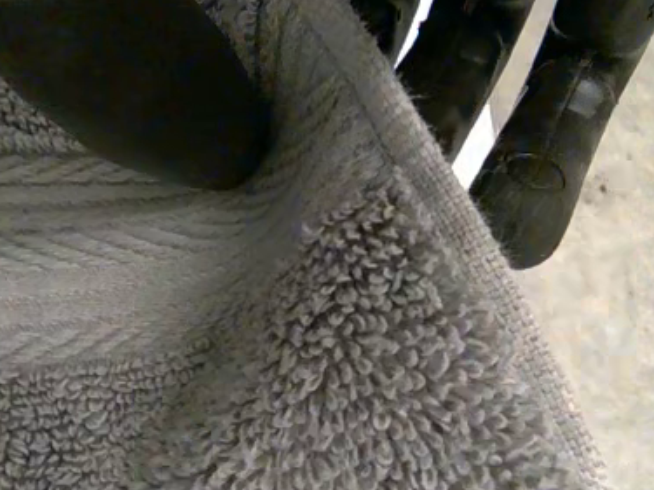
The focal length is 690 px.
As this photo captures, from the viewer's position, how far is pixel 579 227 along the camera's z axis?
0.544 m

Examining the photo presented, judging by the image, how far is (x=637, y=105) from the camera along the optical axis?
526 mm

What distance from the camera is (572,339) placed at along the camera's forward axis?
1.782 ft

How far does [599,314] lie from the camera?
534 millimetres

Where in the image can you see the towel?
[182, 428]

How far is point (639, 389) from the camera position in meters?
0.516
